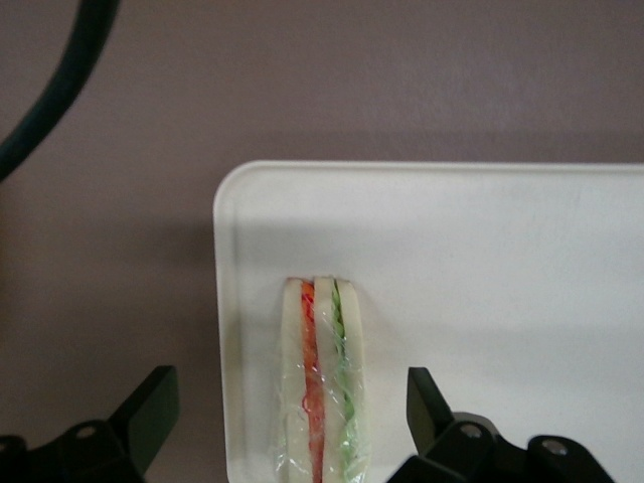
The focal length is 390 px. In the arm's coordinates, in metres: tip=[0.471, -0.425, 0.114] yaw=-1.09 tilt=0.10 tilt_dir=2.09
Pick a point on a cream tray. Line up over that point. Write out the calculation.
Cream tray: at (482, 262)
Where the gripper would land: (319, 302)
Offset right in the image ~ 0.106 m
Offset up in the image ~ 0.025 m
Image right, in the arm's axes = (cos(yaw), sin(yaw)) = (cos(-1.09), sin(-1.09)) = (0.462, -0.887)
Image up, in the arm's axes = (-sin(yaw), cos(yaw)) = (0.887, 0.462)
Move = offset right * image right + offset up * image up = 0.106 * (0.462, -0.887) + 0.025 * (0.887, 0.462) = (0.071, -0.082) m
New position = tip + move = (0.471, -0.425) + (0.071, -0.082) = (0.542, -0.507) m
Length of the move = sqrt(0.071**2 + (-0.082)**2) = 0.108 m
Lined up to begin with (within 0.02 m)? 0.108 >= 0.02, so no
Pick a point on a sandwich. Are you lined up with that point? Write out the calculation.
Sandwich: at (322, 393)
Where the gripper would land: (319, 302)
Offset right in the image ~ 0.004 m
Offset up in the image ~ -0.049 m
Image right, in the arm's axes = (cos(yaw), sin(yaw)) = (cos(-1.09), sin(-1.09)) = (0.462, -0.887)
Image up, in the arm's axes = (-sin(yaw), cos(yaw)) = (0.887, 0.462)
Move = offset right * image right + offset up * image up = 0.004 * (0.462, -0.887) + (-0.049) * (0.887, 0.462) = (-0.042, -0.026) m
New position = tip + move = (0.471, -0.425) + (-0.042, -0.026) = (0.429, -0.451) m
Length of the move = sqrt((-0.042)**2 + (-0.026)**2) = 0.049 m
Lined up (within 0.02 m)? 0.049 >= 0.02, so no
